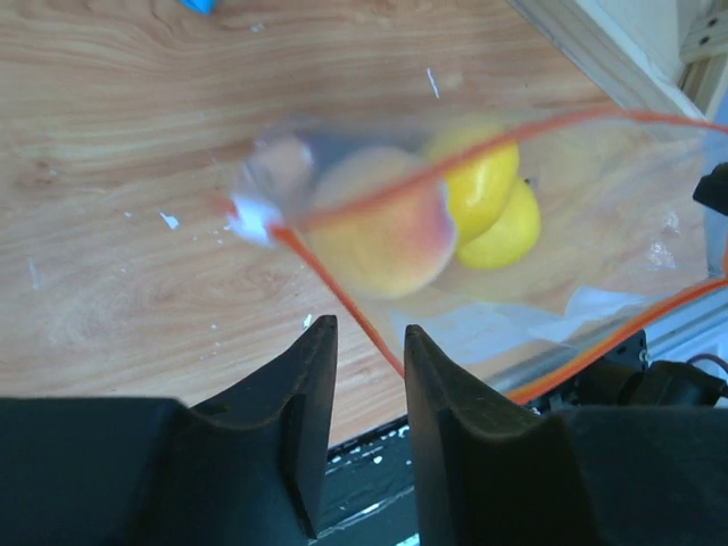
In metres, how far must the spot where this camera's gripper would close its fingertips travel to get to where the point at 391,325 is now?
0.261

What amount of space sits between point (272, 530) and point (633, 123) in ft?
1.895

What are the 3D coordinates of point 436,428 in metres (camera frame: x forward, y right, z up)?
(0.082, 0.012, -0.028)

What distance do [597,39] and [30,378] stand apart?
1.802 feet

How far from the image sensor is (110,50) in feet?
0.982

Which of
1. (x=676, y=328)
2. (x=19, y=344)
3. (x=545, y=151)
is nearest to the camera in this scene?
(x=19, y=344)

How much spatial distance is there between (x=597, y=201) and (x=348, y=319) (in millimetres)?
318

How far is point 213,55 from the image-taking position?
1.066 feet

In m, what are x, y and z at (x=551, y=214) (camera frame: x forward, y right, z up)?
(0.471, 0.192, 0.067)

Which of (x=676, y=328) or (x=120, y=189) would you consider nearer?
(x=120, y=189)

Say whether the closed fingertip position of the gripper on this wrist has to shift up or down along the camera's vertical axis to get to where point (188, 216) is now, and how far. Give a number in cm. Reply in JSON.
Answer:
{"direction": "up", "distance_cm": 6.4}

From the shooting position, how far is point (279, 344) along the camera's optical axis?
0.371 meters

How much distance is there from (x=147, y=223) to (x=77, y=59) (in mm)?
115

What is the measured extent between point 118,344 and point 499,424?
327 millimetres

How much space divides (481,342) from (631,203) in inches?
10.13

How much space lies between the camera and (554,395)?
1.641ft

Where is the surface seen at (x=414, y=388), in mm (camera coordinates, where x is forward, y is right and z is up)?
(120, 12, -30)

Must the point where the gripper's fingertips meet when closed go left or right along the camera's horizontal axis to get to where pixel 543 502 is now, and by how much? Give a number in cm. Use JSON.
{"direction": "right", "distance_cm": 1.7}

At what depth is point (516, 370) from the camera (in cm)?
47.6

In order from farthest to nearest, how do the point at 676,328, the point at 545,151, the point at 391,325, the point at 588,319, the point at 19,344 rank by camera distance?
1. the point at 676,328
2. the point at 588,319
3. the point at 545,151
4. the point at 391,325
5. the point at 19,344

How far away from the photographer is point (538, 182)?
0.460 metres

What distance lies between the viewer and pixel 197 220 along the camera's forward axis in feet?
1.097

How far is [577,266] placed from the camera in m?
0.496

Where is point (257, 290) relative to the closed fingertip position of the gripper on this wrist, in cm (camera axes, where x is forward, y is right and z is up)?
(20.9, -9.1, 0.8)

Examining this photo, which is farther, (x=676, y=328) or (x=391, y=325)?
(x=676, y=328)

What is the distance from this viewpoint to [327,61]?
35.9 cm

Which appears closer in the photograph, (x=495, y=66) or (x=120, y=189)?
(x=120, y=189)
